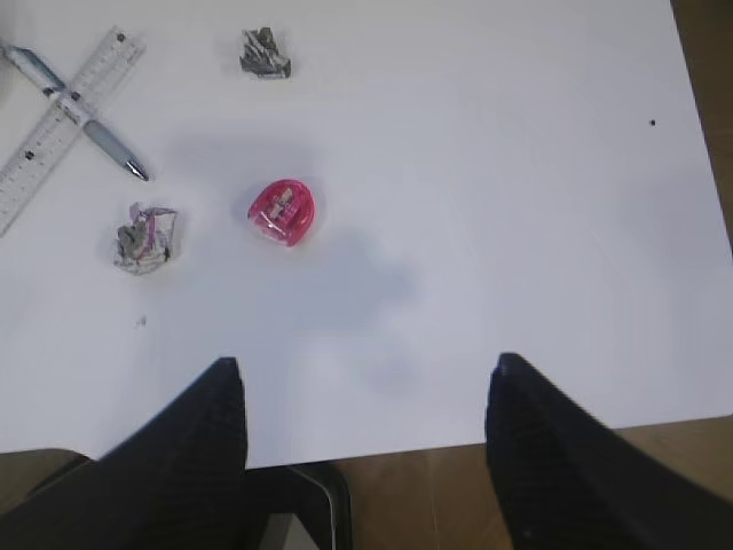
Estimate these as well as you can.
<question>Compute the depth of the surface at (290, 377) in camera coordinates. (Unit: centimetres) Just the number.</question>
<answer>35.5</answer>
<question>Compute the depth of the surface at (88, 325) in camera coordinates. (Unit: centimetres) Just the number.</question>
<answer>35.9</answer>
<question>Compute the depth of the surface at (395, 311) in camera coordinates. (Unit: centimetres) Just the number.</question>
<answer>36.3</answer>
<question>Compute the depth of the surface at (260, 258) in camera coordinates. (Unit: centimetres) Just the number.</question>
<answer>36.9</answer>
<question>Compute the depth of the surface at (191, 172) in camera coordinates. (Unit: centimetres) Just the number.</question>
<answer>38.0</answer>
